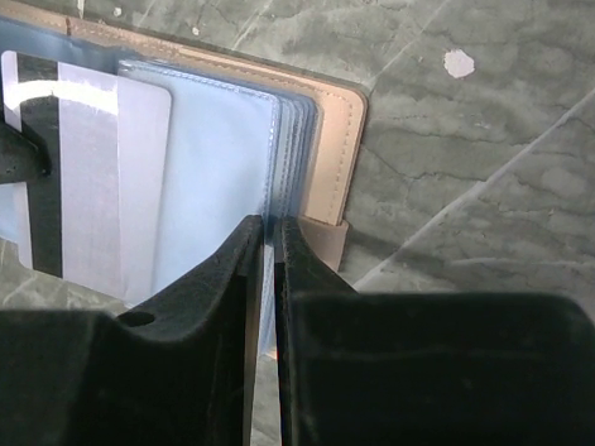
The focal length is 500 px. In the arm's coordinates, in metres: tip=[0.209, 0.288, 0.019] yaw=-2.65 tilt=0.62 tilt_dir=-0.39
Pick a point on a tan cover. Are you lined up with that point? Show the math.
Tan cover: pixel (342, 105)
Spot straight below the gripper: (293, 205)
Offset right in the picture: about 0.015 m
Offset up in the picture: about 0.035 m
Picture right, in the arm's axes = (cos(yaw), sin(yaw)) = (cos(-2.65), sin(-2.65)) = (-0.882, -0.472)
Picture up, in the arm's axes = (-sin(yaw), cos(yaw)) = (0.472, -0.882)
Move = offset right * picture right + offset up * picture up = 0.015 * (-0.882, -0.472) + 0.035 * (0.472, -0.882) = (0.003, -0.038) m
Target = tip + move = (0.209, 0.288) + (0.003, -0.038) = (0.212, 0.250) m
Length of the move = sqrt(0.003^2 + (-0.038)^2) = 0.038 m
Lined up (within 0.02 m)? 0.038 >= 0.02, so no
